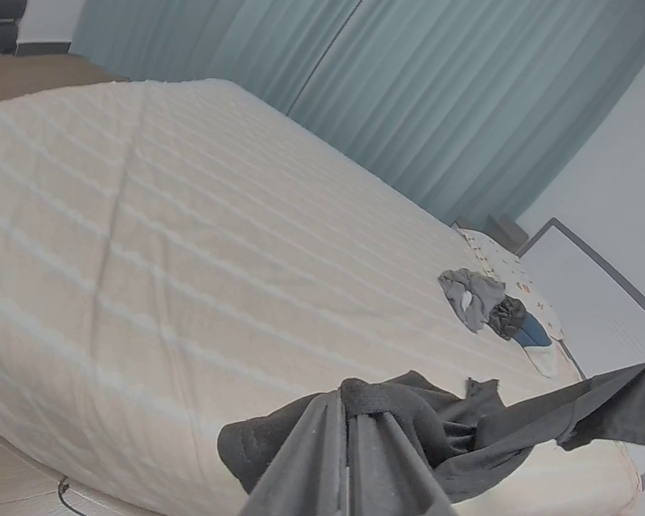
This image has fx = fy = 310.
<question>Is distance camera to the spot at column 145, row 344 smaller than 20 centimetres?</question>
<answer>no</answer>
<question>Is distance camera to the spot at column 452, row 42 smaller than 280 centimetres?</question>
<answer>yes</answer>
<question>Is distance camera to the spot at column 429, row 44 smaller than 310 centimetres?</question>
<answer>yes</answer>
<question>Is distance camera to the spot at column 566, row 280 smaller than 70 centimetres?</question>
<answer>no</answer>
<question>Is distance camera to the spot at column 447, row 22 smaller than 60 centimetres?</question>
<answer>no</answer>
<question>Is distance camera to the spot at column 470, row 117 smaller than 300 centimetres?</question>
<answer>yes</answer>
